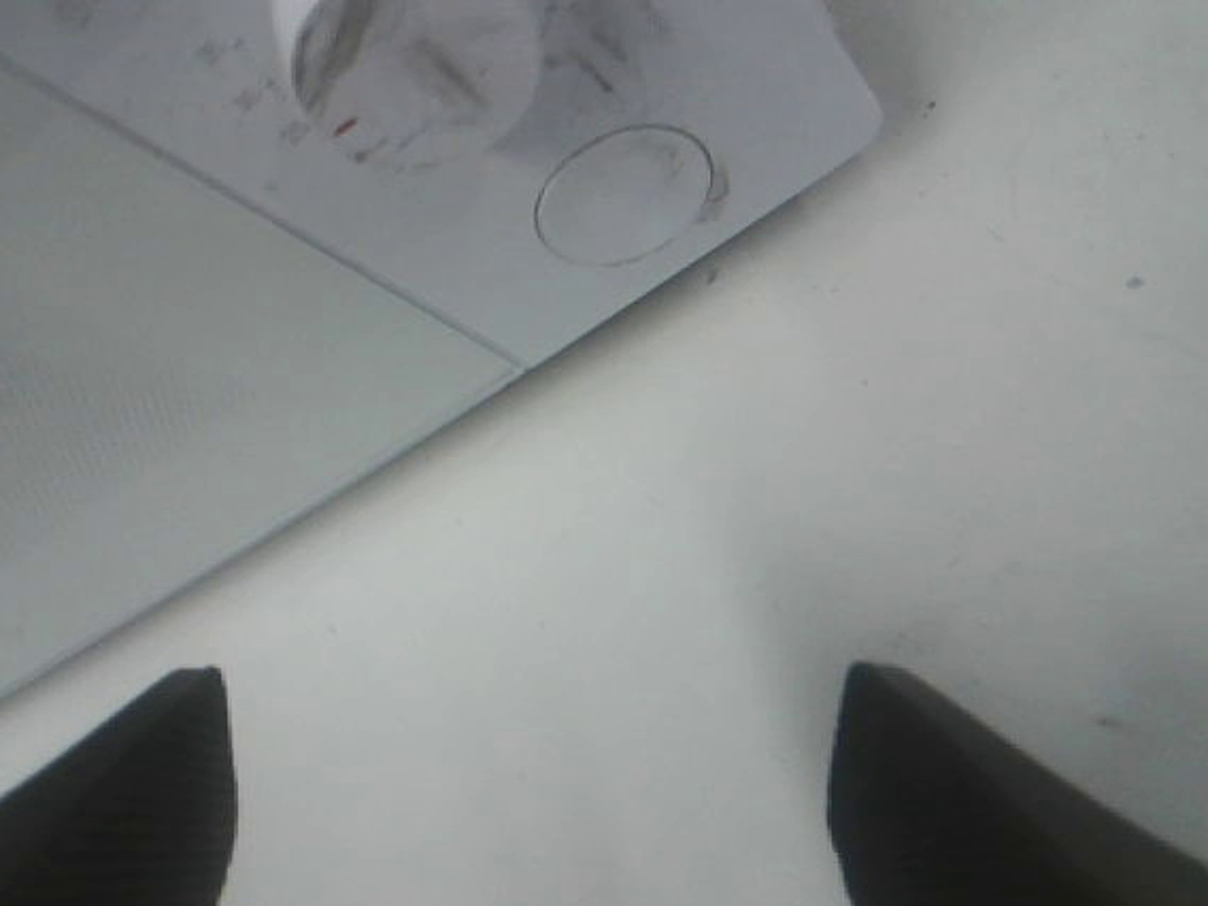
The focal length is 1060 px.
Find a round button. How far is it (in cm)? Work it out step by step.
Position in the image: (628, 192)
Edge pixels: (540, 237), (708, 154)
Size in the image = √((708 − 540)² + (237 − 154)²) = 187 px
True size ≈ 3.5 cm
Depth = focal length × true size ÷ size in the image = 1060 × 3.5 ÷ 187 = 19.8 cm
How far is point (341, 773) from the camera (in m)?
0.27
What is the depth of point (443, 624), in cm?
26.3
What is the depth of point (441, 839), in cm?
24.3
